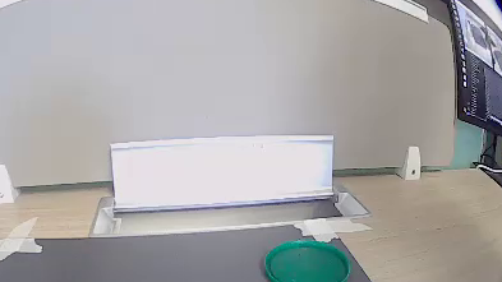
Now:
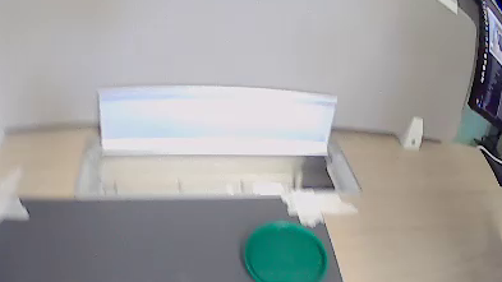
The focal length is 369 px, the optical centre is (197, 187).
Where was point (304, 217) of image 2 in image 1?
[319, 236]
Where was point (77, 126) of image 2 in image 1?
[91, 186]
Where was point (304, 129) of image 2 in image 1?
[307, 170]
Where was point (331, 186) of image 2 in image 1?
[341, 215]
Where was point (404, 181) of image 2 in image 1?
[410, 202]
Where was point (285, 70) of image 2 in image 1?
[282, 115]
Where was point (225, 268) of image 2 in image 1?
[246, 280]
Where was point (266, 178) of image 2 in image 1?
[278, 220]
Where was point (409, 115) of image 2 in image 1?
[404, 146]
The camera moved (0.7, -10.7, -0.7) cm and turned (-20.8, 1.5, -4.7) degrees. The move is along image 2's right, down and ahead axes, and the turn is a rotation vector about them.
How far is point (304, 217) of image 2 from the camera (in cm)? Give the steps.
Match in image 1: (319, 236)
Lens distortion: too large to triangulate
Depth by eye ≈ 38.6 cm
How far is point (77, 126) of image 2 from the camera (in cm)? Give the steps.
Match in image 1: (91, 186)
Lens distortion: too large to triangulate
Depth by eye ≈ 48.2 cm
